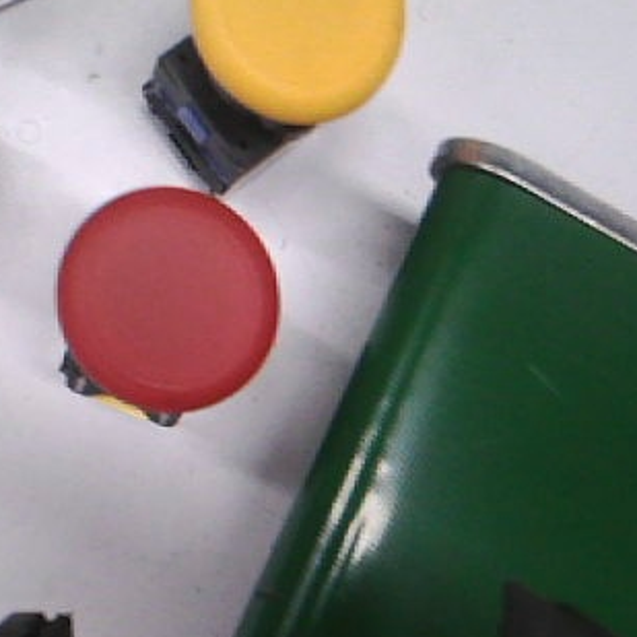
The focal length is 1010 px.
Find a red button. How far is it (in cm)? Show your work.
Position in the image: (170, 299)
Edge pixels: (132, 193), (203, 406)
Span in the image = √((203 - 132)² + (406 - 193)²) = 225 px
Physical span ≈ 3.8 cm
Distance from the camera = focal length · physical span / span in the image = 1010 · 3.8 / 225 = 17.1 cm
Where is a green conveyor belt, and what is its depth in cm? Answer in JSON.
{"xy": [613, 572], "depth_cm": 19.9}
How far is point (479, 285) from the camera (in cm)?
19.0
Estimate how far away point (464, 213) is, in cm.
19.1
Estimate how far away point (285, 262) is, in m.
0.252
